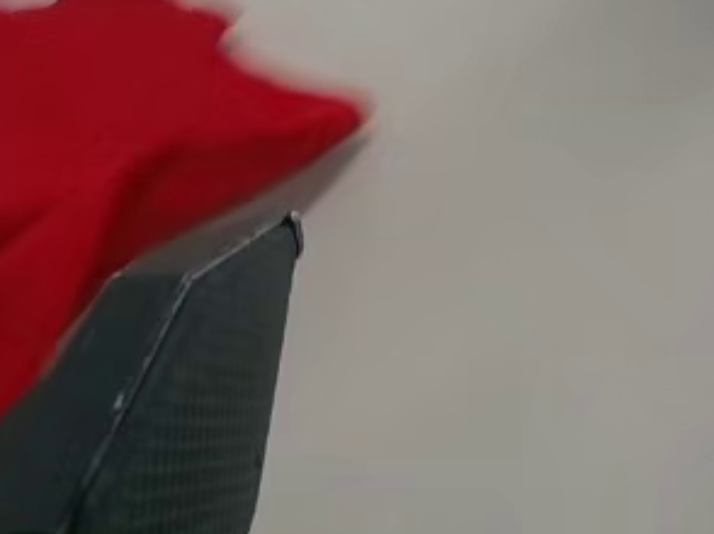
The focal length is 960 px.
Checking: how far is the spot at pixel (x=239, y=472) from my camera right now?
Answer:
8.4 cm
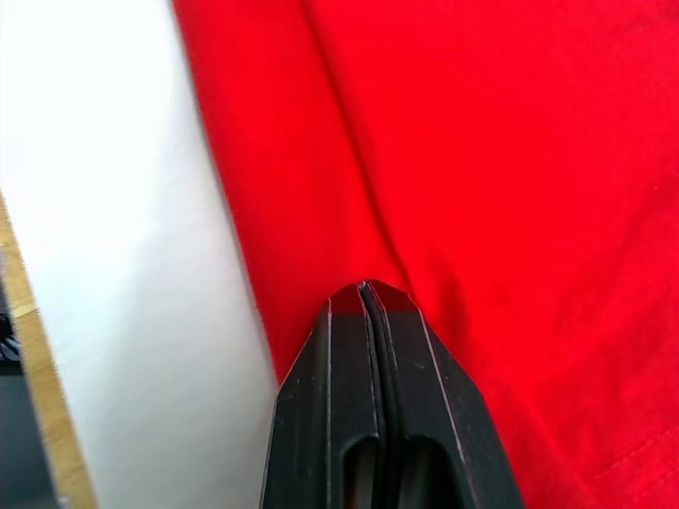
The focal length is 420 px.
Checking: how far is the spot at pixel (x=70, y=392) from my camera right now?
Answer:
8.8 cm
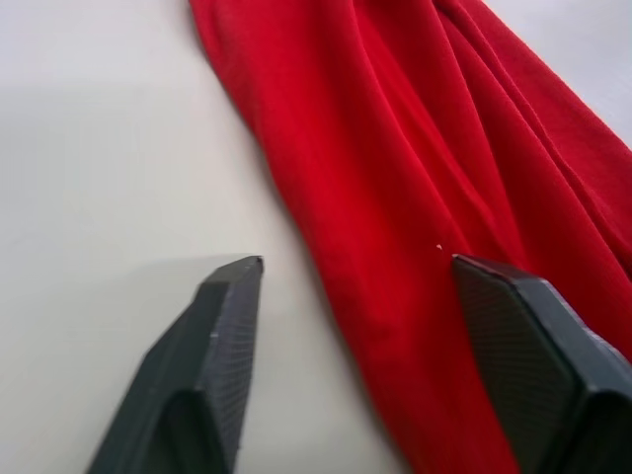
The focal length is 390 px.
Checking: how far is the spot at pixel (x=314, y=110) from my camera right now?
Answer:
11.8 cm
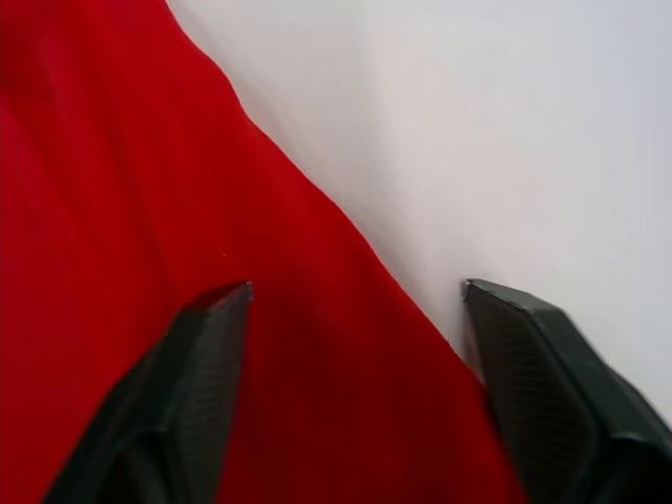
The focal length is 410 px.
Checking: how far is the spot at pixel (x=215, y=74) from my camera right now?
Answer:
11.7 cm
